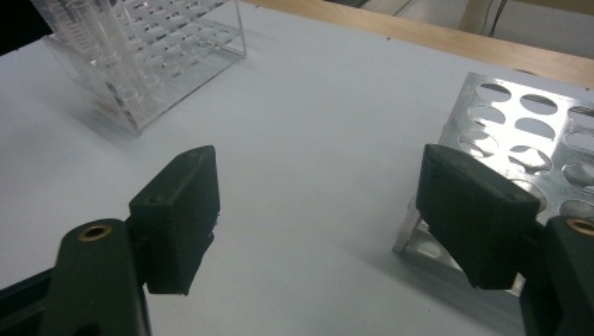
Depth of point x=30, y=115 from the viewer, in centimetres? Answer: About 30.2 cm.
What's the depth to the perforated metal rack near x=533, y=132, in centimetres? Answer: It's roughly 16.5 cm from the lens.
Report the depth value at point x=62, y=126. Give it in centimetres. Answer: Depth: 28.9 cm.
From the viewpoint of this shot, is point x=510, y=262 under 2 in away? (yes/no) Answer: No.
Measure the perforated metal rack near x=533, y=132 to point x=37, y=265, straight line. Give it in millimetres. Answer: I get 315 mm.
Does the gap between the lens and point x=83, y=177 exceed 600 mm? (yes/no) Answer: No.
